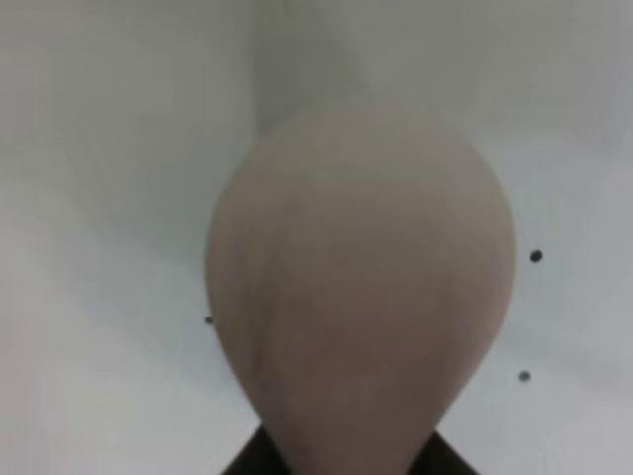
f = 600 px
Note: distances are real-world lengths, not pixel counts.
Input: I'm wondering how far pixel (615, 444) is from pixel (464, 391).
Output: 4.6 cm
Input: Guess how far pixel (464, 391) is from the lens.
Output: 15.9 cm
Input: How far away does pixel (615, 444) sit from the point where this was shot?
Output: 16.5 cm
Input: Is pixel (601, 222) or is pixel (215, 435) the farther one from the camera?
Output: pixel (215, 435)
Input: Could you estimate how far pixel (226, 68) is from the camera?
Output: 13.2 cm
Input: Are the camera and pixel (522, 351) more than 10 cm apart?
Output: yes
